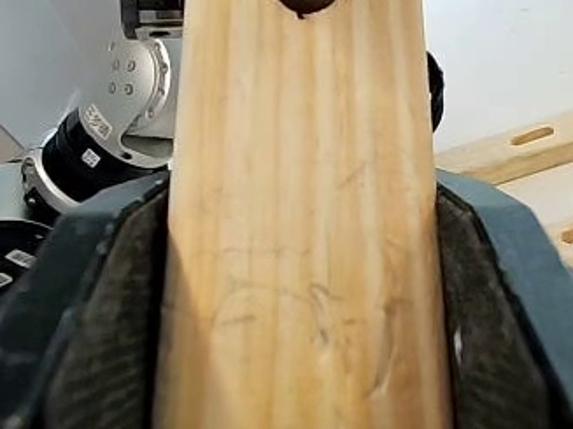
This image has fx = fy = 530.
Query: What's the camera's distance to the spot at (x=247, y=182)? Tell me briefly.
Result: 83mm from the camera.
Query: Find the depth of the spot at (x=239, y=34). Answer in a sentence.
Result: It's about 89mm away.
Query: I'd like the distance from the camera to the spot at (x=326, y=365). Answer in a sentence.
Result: It's 75mm away.
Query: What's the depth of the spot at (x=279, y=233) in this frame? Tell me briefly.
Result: Depth: 81mm.
